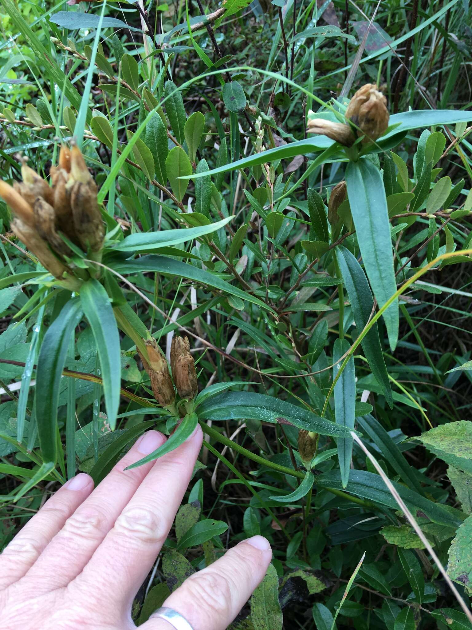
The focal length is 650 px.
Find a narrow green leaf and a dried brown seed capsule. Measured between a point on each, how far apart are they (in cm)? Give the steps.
Narrow green leaf: at (374, 235), depth ≈ 24.7 cm
Dried brown seed capsule: at (87, 215), depth ≈ 23.2 cm
Gap across the image ≈ 10.6 cm
Depth gap = 24.7 - 23.2 = 1.5 cm
Distance = sqrt(gap across the image^2 + depth gap^2) = sqrt(10.6^2 + 1.5^2) = 10.7 cm
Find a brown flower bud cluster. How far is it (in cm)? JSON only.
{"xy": [360, 118], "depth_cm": 24.2}
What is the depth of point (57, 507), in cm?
34.9
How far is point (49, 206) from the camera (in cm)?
22.8
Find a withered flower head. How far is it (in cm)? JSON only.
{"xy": [158, 373], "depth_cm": 29.4}
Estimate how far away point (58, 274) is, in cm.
24.3
